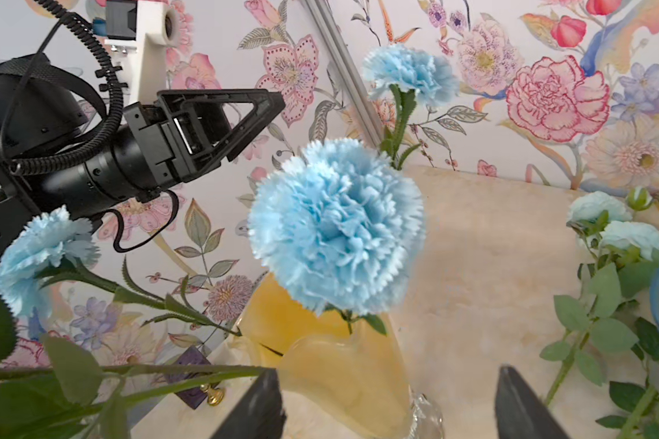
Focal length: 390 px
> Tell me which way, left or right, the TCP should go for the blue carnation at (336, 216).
The blue carnation at (336, 216)? left.
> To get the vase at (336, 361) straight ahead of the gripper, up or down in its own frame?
In the end effector's frame, pointing straight at the vase at (336, 361) requires the gripper to move down.
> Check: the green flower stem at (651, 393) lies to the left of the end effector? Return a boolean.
false
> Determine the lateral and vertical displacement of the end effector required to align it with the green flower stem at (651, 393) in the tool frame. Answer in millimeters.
It's 233 mm to the right and 226 mm down.
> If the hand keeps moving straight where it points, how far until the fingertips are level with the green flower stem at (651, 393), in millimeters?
Approximately 166 mm.
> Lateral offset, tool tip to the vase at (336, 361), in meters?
Best guess: 0.041 m to the left.
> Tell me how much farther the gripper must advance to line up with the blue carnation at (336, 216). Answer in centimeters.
8.3 cm from the fingertips.
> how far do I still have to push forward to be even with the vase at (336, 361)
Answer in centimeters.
I'd say 14.7 cm.
